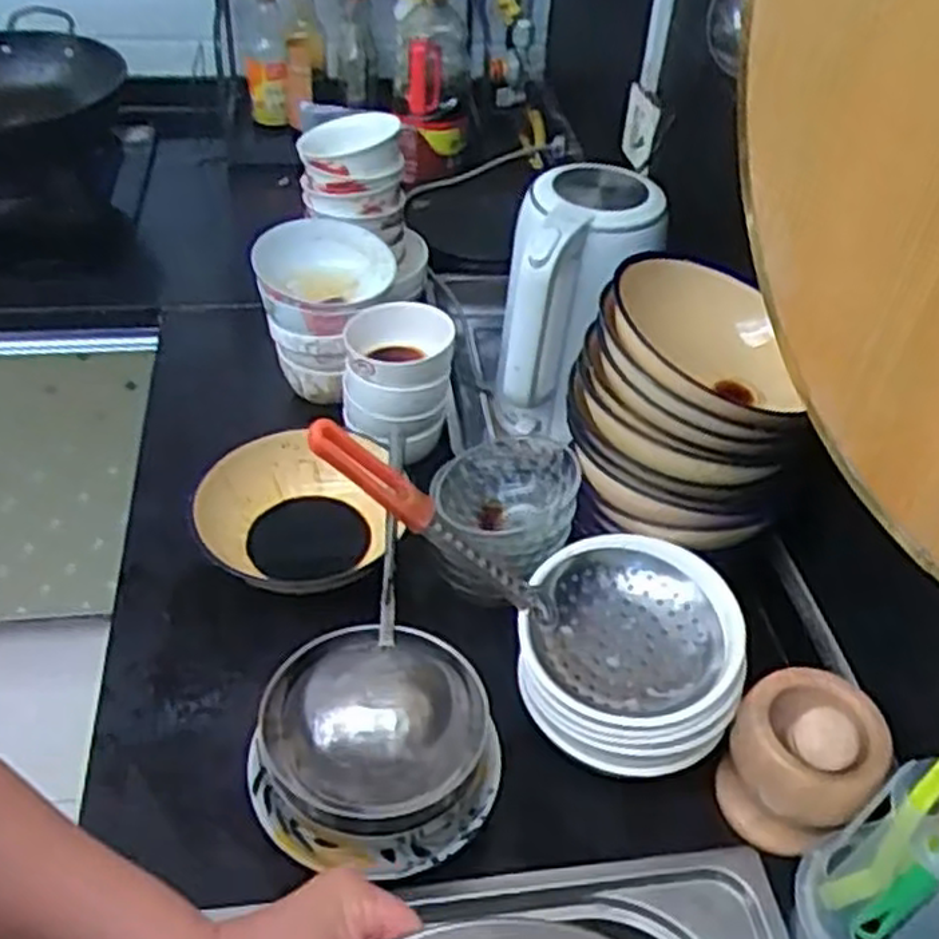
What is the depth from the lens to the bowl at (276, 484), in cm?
85.2
